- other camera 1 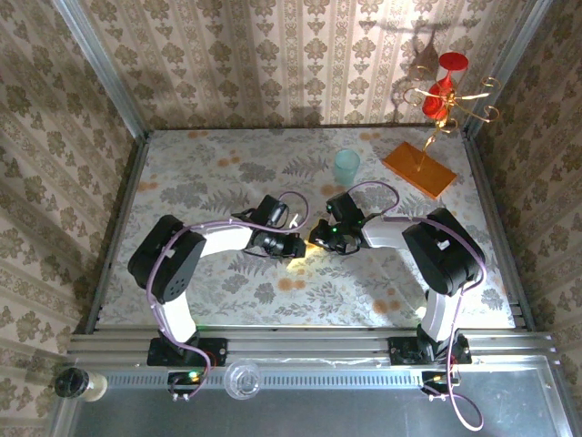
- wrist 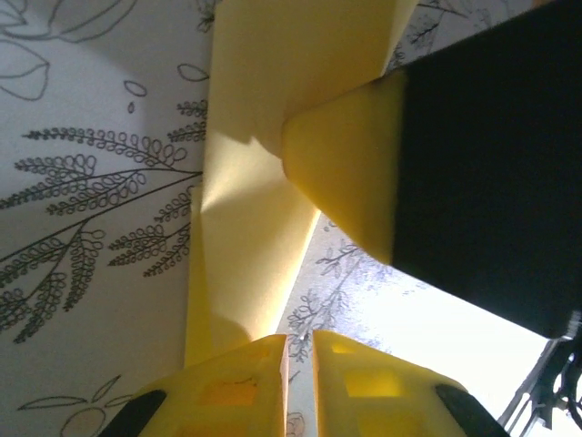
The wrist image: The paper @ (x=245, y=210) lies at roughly 92 mm from the camera.
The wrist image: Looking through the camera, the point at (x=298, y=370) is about 117 mm away.
